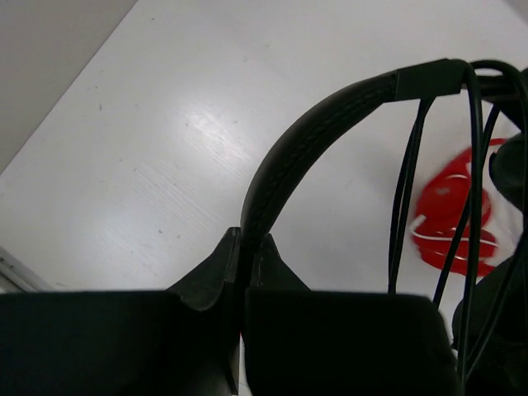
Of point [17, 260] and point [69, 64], point [17, 260] is lower.
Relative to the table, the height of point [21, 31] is 10.3 centimeters.
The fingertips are 29.3 centimeters off the table.
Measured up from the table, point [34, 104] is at 3.0 centimeters.
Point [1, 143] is 3.4 centimeters above the table.
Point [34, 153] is 0.0 centimeters above the table.
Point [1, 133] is 4.5 centimeters above the table.
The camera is 44.0 centimeters above the table.
